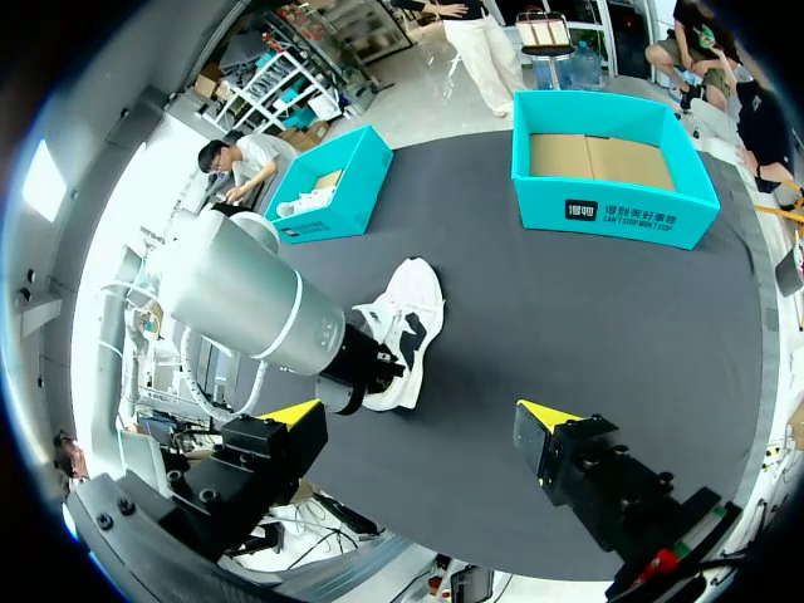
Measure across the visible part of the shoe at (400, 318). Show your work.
Real size ≈ 26.2 cm
Edge pixels: (396, 270), (408, 407)
Size in pixels = √((408 - 396)² + (407 - 270)²) = 138 px
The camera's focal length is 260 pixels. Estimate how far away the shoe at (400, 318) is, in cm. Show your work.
Distance = focal length × real size / size in pixels = 260 × 26.2 / 138 = 49.4 cm
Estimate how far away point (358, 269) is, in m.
0.63
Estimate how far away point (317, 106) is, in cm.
250.3
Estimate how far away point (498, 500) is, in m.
0.35
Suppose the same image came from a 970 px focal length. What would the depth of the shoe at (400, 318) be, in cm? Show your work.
Distance = focal length × real size / size in pixels = 970 × 26.2 / 138 = 184.2 cm
